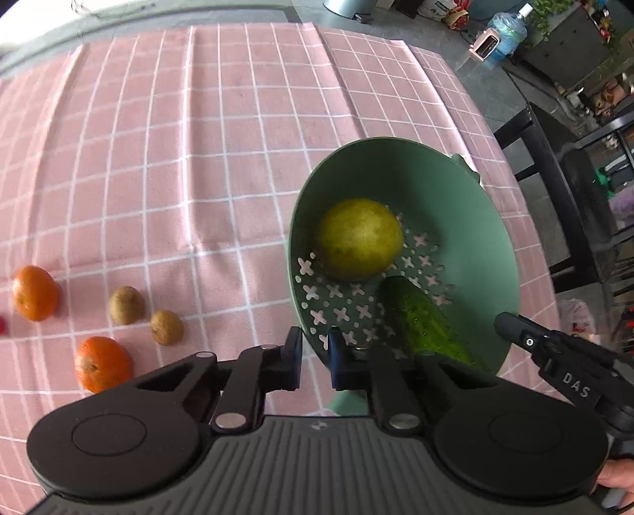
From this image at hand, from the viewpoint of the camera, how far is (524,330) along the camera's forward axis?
163mm

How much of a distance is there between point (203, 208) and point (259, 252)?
60 mm

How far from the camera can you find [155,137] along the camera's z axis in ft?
0.762

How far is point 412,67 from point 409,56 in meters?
0.030

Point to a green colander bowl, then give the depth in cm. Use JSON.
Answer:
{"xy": [468, 222], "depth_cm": 22.5}

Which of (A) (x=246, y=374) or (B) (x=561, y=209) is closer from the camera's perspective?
(A) (x=246, y=374)

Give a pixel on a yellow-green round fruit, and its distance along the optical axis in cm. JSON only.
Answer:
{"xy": [359, 239], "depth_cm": 20.1}

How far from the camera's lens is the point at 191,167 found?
0.763 ft

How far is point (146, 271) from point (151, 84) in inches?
8.46

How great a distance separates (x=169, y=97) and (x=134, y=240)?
16.2 cm

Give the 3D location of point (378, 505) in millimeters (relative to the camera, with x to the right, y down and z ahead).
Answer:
(10, 42, 38)

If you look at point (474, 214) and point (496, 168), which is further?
point (496, 168)

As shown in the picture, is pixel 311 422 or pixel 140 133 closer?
pixel 311 422

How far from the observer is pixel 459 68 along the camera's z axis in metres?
1.242

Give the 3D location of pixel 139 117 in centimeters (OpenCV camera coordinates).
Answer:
(-18.2, -14.9, 23.2)

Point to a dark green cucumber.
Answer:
[420, 321]

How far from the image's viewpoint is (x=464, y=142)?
35.9 cm

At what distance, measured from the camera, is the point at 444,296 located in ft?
0.823

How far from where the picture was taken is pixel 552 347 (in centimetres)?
13.2

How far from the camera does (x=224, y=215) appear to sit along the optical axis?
9.19 inches
